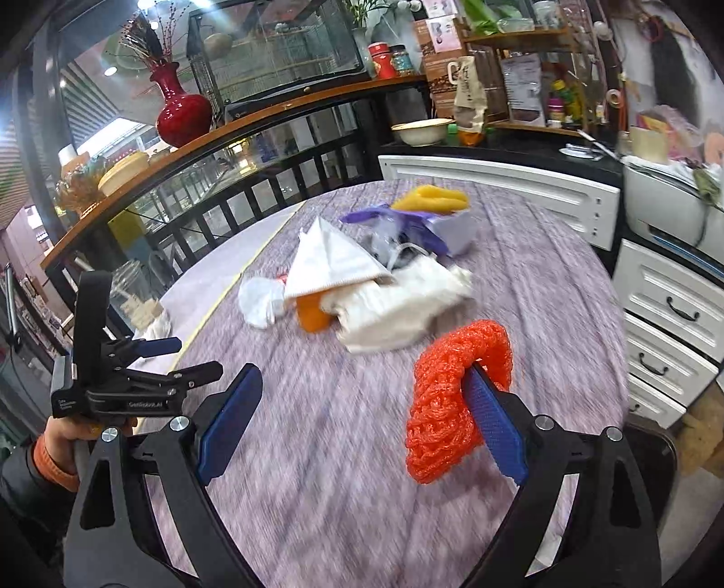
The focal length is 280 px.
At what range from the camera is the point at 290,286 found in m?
0.246

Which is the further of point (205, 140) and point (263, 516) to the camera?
point (205, 140)

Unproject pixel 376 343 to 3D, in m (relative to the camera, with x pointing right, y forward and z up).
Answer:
(0.012, 0.242, -0.044)

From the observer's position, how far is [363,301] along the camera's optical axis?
0.236 m

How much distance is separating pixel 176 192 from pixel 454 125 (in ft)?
4.287

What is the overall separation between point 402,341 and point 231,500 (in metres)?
0.204

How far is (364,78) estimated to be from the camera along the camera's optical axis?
84.5cm

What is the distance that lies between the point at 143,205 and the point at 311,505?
155.2 centimetres

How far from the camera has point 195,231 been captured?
46.87 inches

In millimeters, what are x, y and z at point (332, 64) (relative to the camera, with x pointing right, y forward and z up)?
(-137, 918, 1011)

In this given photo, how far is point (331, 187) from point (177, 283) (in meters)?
1.165

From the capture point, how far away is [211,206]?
1.186m

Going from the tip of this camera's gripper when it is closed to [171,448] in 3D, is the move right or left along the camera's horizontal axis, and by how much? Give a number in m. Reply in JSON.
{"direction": "left", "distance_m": 0.056}

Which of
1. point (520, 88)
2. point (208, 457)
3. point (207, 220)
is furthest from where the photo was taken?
point (207, 220)

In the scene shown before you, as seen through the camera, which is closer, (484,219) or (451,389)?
(451,389)

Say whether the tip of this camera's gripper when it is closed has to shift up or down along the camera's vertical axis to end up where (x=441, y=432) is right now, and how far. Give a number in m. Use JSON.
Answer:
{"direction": "down", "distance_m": 0.024}

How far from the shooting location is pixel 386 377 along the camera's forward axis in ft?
0.735

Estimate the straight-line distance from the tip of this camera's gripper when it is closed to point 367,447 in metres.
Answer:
0.090

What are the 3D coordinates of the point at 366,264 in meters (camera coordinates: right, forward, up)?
(0.003, 0.251, 0.026)

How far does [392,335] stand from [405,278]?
2.01 inches

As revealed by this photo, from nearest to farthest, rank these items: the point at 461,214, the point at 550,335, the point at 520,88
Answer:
the point at 550,335 < the point at 461,214 < the point at 520,88

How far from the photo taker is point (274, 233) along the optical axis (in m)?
0.570

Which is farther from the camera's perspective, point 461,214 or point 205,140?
point 205,140

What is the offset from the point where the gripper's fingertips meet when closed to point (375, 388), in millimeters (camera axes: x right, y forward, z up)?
(9, 89, -41)

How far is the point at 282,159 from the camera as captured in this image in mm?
1298

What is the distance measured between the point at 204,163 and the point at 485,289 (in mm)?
1447

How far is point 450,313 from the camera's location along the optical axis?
0.851 feet
